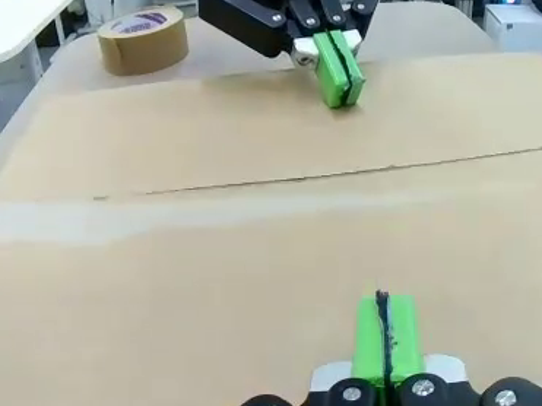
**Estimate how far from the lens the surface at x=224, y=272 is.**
~18 cm

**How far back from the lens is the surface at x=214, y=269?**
~19 cm

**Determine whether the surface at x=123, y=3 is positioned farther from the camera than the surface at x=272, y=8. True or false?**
true

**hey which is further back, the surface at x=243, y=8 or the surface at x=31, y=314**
the surface at x=243, y=8

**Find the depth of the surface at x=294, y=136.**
~26 cm

